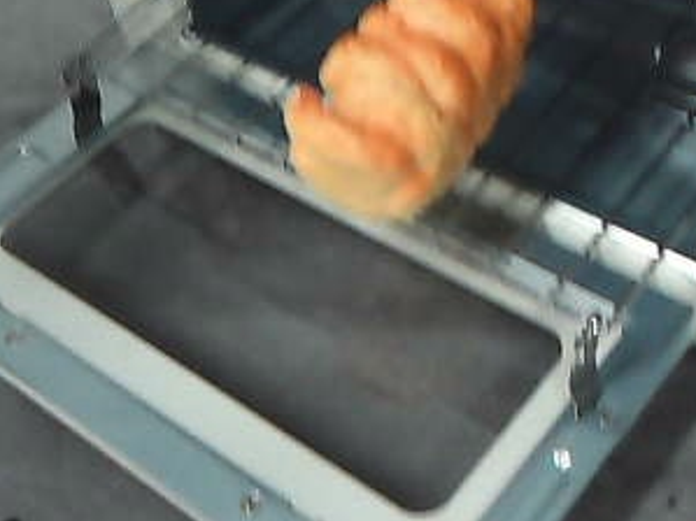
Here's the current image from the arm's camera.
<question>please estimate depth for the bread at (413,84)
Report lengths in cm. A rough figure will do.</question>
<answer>34</answer>
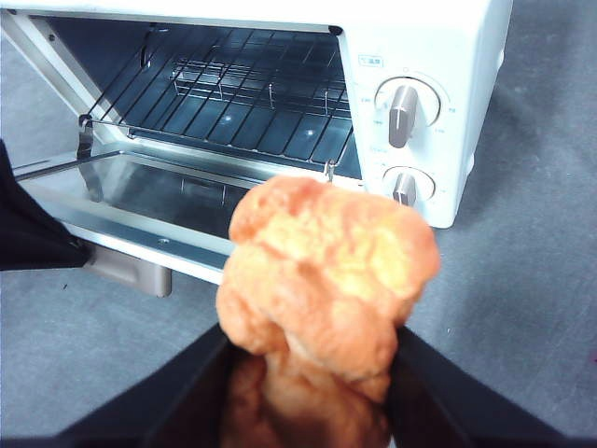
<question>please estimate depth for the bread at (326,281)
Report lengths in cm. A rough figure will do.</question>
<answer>10</answer>
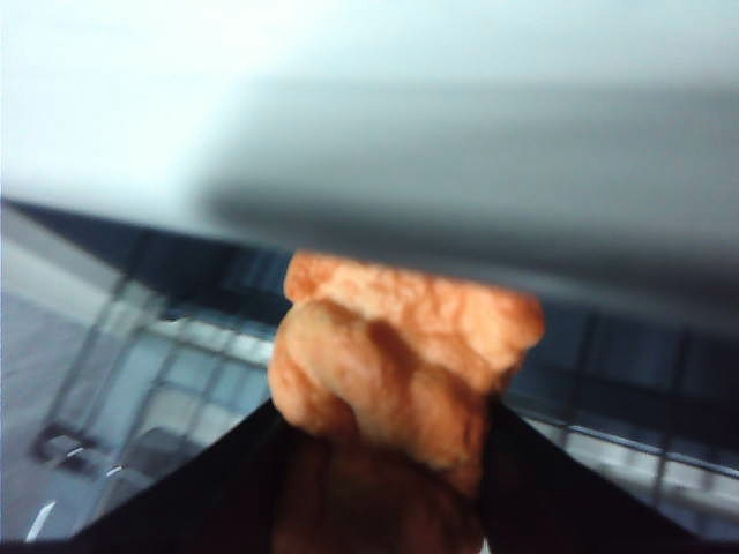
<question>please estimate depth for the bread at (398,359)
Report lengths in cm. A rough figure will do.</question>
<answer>10</answer>
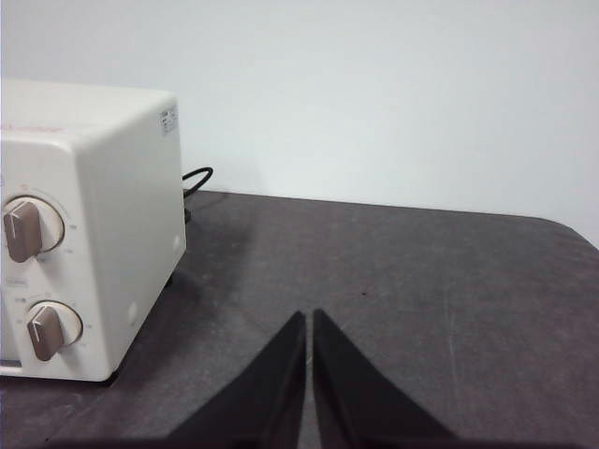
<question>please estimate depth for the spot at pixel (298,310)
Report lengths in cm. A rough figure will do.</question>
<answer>45</answer>
